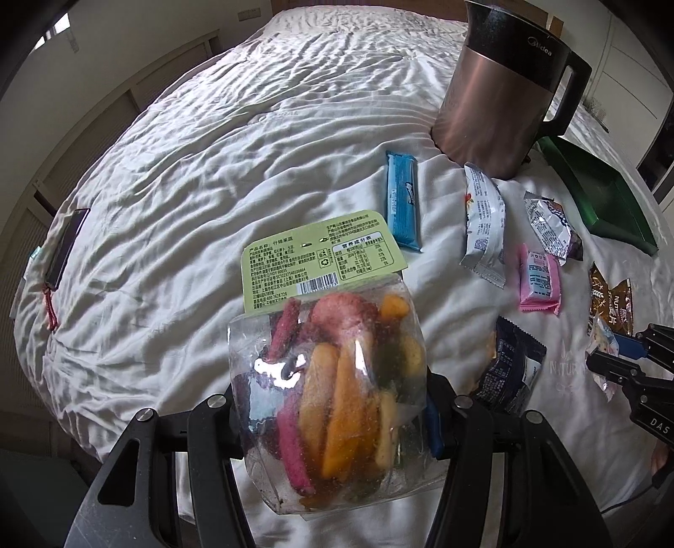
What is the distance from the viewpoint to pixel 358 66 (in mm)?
442

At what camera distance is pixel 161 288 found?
8.41 inches

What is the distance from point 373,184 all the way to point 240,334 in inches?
8.32

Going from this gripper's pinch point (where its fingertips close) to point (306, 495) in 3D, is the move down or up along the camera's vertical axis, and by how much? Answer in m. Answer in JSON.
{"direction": "down", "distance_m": 0.026}

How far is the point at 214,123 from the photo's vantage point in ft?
1.066

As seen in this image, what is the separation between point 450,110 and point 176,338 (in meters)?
0.409

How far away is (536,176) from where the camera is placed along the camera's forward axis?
0.270 metres

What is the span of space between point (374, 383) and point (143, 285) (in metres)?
0.258

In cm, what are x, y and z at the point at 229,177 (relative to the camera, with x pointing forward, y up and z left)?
(26.2, 12.4, 12.5)

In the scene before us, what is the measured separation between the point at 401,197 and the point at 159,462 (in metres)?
0.260

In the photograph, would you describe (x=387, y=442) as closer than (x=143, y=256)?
Yes

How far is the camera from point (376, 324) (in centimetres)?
8.0

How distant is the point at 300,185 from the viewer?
251 mm

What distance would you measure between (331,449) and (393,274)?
6.2 centimetres

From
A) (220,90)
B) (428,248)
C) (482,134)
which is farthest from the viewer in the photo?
(220,90)

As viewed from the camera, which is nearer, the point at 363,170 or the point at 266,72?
the point at 363,170

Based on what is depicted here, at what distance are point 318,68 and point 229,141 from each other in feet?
1.131

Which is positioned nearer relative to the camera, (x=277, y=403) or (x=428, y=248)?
(x=277, y=403)

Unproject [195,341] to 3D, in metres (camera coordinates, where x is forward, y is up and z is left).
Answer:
(0.190, -0.048, 0.120)

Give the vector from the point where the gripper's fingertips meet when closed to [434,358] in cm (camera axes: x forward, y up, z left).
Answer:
(4.8, -2.1, -7.2)

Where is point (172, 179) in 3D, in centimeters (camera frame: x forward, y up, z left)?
(26.7, 13.6, 21.6)

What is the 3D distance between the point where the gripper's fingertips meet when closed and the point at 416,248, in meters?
0.131

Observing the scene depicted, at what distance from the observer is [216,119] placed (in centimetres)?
33.8

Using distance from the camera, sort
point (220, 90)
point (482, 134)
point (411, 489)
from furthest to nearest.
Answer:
1. point (220, 90)
2. point (482, 134)
3. point (411, 489)

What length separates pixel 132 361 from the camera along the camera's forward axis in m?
0.185

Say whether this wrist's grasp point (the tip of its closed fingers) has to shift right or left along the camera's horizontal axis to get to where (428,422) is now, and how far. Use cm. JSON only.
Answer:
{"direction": "right", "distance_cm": 3.0}

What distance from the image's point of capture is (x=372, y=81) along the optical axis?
393 mm
